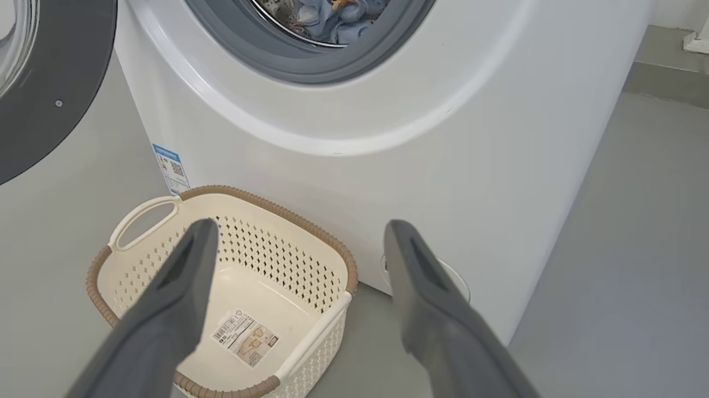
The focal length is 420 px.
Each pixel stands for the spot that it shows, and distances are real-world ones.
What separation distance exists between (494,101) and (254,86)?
0.26 meters

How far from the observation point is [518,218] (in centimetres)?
37.2

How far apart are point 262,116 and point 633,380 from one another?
476 millimetres

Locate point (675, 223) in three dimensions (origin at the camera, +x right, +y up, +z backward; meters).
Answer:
(0.425, -0.030, -0.630)

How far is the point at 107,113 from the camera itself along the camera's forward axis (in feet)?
3.01

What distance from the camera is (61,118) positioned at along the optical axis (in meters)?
0.42

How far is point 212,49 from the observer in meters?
0.45

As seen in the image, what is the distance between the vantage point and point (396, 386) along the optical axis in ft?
1.56

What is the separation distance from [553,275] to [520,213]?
0.786ft

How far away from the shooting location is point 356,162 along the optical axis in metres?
0.42

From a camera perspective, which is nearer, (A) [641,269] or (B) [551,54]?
(B) [551,54]

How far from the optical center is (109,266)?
461mm

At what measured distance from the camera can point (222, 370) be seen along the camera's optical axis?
48.6 centimetres

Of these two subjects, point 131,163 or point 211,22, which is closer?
point 211,22

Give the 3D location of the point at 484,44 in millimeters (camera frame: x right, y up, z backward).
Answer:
(93, 112, -313)

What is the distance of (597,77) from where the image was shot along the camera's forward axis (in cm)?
27.8

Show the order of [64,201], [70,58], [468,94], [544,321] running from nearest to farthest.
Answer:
1. [468,94]
2. [70,58]
3. [544,321]
4. [64,201]

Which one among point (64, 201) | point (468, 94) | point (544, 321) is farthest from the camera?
point (64, 201)

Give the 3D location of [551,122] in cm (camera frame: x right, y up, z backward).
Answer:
(13.3, 5.4, -31.0)

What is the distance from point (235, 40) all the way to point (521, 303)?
15.22 inches

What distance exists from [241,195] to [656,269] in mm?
521

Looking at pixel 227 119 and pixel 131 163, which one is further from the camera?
pixel 131 163

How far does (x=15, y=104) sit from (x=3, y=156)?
64mm
